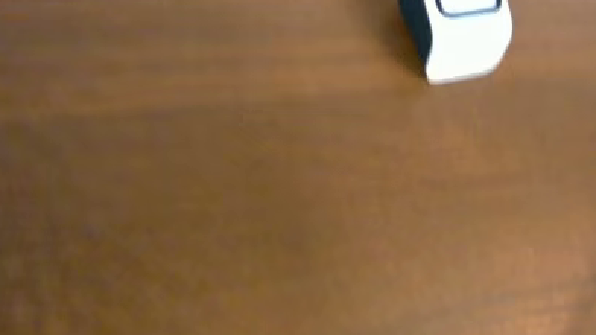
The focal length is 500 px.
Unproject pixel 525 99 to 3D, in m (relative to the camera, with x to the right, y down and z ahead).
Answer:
(0.245, -0.074, 0.509)

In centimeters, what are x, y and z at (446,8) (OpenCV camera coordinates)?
(14.0, -15.0, 46.2)

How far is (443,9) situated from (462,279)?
25.1 centimetres

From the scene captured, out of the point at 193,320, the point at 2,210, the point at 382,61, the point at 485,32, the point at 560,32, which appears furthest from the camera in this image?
the point at 560,32

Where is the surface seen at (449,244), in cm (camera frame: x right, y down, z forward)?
(13.7, 6.9, 43.1)

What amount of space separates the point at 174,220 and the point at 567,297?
0.356 meters

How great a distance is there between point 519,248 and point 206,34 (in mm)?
365

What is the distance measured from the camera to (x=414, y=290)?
41.1 centimetres

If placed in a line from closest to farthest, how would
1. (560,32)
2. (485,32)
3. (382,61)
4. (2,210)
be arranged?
(2,210)
(485,32)
(382,61)
(560,32)

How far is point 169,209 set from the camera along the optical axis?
42.7 cm

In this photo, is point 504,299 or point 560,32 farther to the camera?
point 560,32

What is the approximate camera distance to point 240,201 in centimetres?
43.5

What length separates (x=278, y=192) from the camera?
44.2cm

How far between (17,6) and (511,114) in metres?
0.485

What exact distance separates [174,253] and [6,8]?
0.924ft

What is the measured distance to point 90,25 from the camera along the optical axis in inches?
19.75

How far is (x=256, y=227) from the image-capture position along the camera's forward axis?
16.77 inches

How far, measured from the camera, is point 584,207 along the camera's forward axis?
0.458 metres

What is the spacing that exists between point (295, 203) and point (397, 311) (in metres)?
0.128

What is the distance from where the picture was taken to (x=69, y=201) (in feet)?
1.391

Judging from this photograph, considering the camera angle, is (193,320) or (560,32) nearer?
(193,320)

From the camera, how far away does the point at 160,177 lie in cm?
43.9

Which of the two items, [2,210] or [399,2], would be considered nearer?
[2,210]
